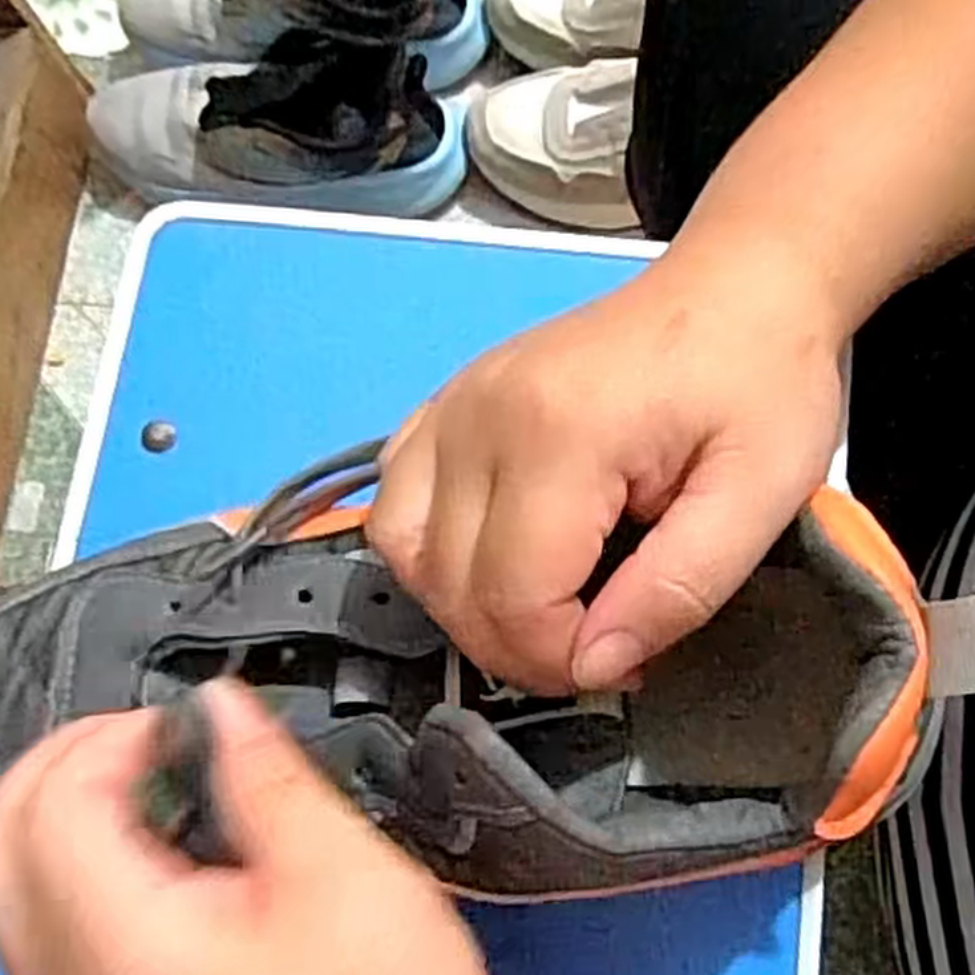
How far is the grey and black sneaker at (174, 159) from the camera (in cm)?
81.1
